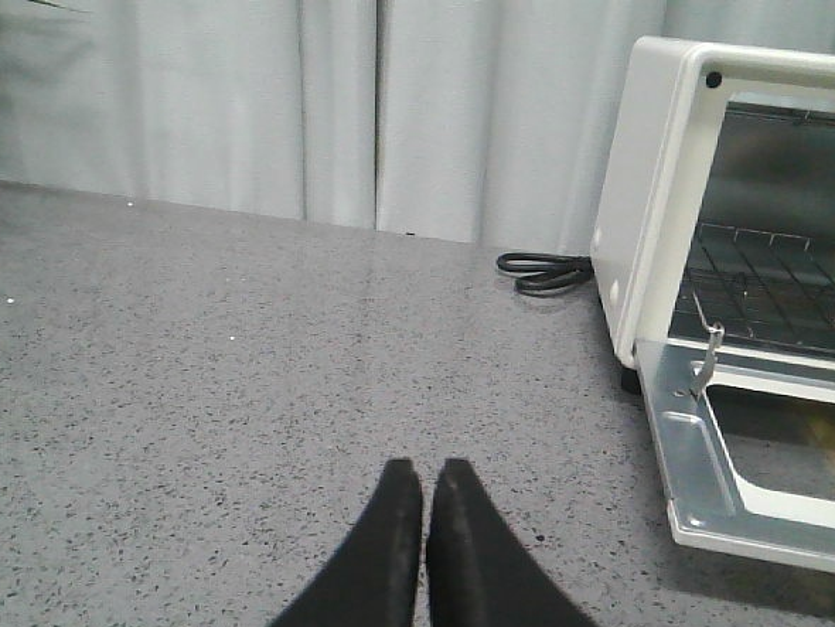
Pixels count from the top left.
Prompt: Relative to the gripper, how far over to the left or right is the oven at (657, 186), in cm?
Response: 12.4 to the right

Prompt: Tool tip moves 60 cm along its heading. Still short of the oven at (657, 186) afterwards?
Response: no

